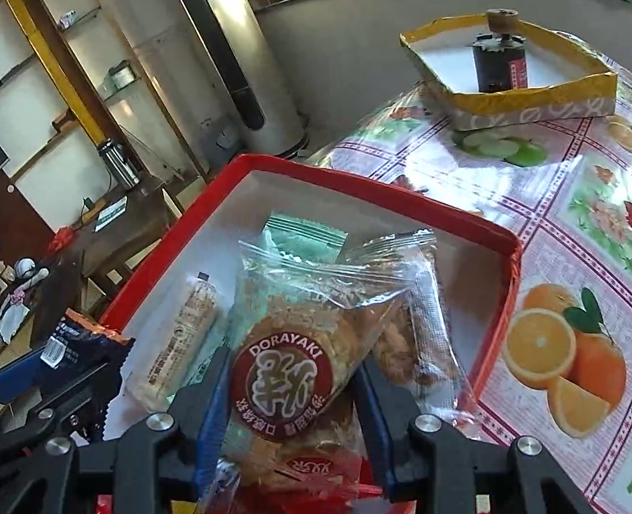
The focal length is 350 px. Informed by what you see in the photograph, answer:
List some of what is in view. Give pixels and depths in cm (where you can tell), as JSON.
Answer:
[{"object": "clear Dorayaki packet", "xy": [296, 350]}, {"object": "yellow-rimmed box", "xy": [512, 94], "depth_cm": 22.6}, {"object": "dark can", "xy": [500, 60], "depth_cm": 26.1}]

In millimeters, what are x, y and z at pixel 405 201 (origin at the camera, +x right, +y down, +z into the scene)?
(50, -31, 190)

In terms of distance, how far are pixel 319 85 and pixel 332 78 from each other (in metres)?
0.097

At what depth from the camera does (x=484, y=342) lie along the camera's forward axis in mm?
146

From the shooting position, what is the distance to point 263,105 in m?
1.713

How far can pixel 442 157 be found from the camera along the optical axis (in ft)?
0.835

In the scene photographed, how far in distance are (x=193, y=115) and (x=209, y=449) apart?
209.6 cm

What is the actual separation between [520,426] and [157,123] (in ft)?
6.663

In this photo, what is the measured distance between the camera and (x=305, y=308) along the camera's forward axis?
0.111 meters

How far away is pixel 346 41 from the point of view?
1.223m

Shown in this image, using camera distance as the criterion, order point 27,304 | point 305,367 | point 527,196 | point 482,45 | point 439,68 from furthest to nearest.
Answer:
point 27,304 > point 439,68 > point 482,45 > point 527,196 > point 305,367

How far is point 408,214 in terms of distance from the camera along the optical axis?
193 millimetres

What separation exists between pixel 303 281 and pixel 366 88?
1476 millimetres

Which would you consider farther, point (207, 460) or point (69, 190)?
point (69, 190)

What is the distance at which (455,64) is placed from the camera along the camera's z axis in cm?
37.4

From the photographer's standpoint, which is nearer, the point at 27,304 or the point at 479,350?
the point at 479,350

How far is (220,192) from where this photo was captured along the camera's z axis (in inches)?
9.44

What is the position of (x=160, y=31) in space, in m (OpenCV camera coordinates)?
(-0.826, -1.255, 1.497)
